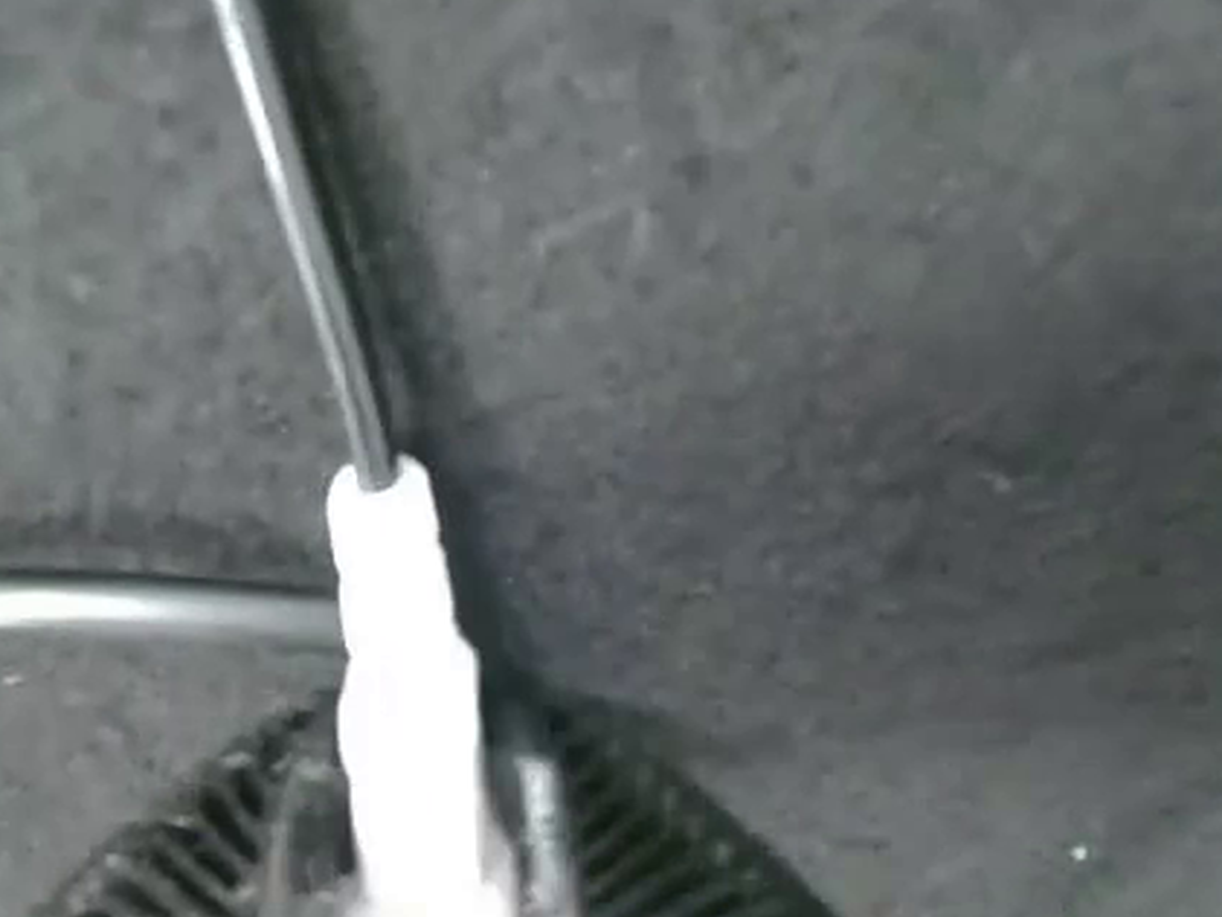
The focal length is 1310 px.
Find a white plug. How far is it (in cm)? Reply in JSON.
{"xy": [433, 903], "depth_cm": 11.9}
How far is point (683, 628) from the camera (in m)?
0.112
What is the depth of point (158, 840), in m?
0.105
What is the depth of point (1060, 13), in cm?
8.0
